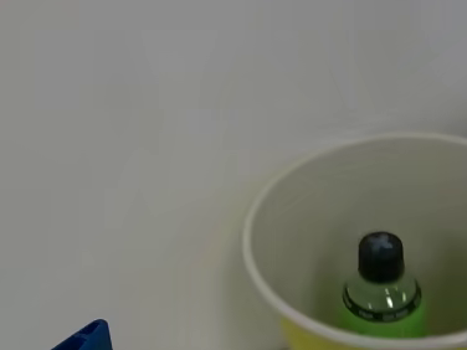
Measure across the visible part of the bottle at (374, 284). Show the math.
Physical span ≈ 5.3 cm
Edges: (345, 284), (417, 284)
Span in pixels = 417 - 345 = 72 px
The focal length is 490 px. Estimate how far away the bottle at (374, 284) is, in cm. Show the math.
Distance from the camera = focal length * physical span / span in pixels = 490 * 5.3 / 72 = 36.1 cm
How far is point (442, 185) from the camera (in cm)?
40.2
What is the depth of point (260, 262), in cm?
33.7
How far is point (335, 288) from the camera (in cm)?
45.8
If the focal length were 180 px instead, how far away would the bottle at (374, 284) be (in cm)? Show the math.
Distance from the camera = focal length * physical span / span in pixels = 180 * 5.3 / 72 = 13.2 cm
